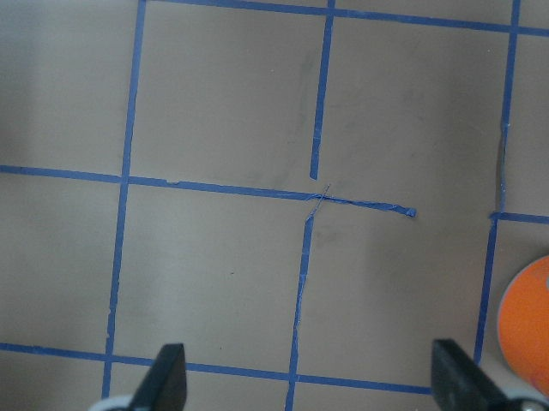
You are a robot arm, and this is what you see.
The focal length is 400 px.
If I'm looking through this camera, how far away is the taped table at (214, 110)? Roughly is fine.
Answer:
around 514 mm
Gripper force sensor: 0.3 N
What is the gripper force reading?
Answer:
The gripper force sensor reads 0.3 N.
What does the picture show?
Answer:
A gripper's view of a flat grey-brown surface with blue tape lines and part of a round orange object at the right edge.
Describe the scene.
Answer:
A plain grey-brown surface is marked with a grid of blue tape lines, with a gap in the tape near the middle. Part of a round orange object shows at the right edge. Dark, blurry gripper fingertips poke in at the bottom left and bottom right.
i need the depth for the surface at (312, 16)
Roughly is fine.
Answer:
around 507 mm
